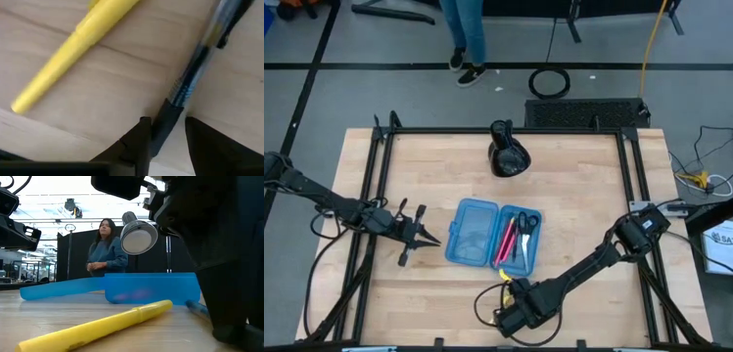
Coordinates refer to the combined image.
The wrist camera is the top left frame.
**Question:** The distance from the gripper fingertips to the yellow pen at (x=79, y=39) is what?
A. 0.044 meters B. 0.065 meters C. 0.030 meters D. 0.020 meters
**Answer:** B

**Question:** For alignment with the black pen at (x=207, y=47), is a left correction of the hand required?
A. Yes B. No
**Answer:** B

